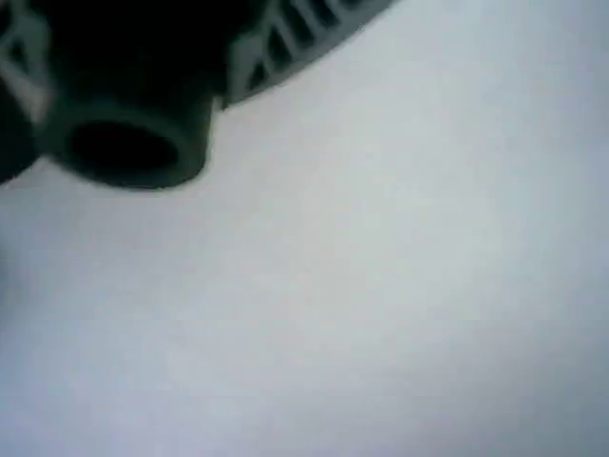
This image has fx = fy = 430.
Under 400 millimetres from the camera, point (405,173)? yes
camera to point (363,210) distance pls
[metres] 0.249 metres.
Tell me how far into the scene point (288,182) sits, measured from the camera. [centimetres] The depth is 25.6 centimetres.
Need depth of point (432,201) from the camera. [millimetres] Close to 246 millimetres.
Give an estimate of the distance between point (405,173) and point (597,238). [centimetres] Approximately 10.8 centimetres.
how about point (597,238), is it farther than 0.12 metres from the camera yes
